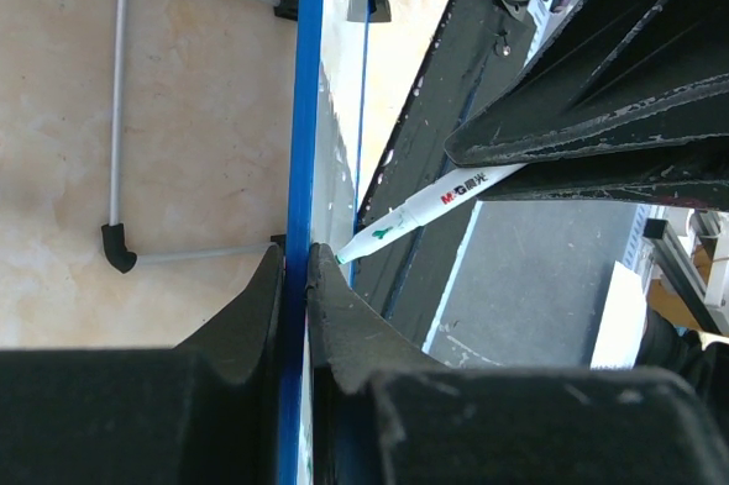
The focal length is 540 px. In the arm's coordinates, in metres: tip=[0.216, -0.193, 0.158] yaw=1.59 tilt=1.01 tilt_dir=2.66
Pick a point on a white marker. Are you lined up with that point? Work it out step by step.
White marker: at (457, 188)
Spot straight below the gripper: (118, 218)
Offset right in the image ~ 0.048 m
Offset up in the image ~ 0.019 m
Image right, in the arm's axes = (cos(yaw), sin(yaw)) = (cos(1.59), sin(1.59)) = (-0.019, 1.000)
Image up, in the arm's axes = (-sin(yaw), cos(yaw)) = (-1.000, -0.019)
Move = offset right * image right + offset up * image up = 0.048 * (-0.019, 1.000) + 0.019 * (-1.000, -0.019) = (-0.020, 0.048) m
New position = tip + move = (0.216, -0.193) + (-0.020, 0.048) = (0.196, -0.145) m
Distance to move = sqrt((-0.020)**2 + 0.048**2) = 0.052 m
Lined up (within 0.02 m)? 0.052 >= 0.02, so no
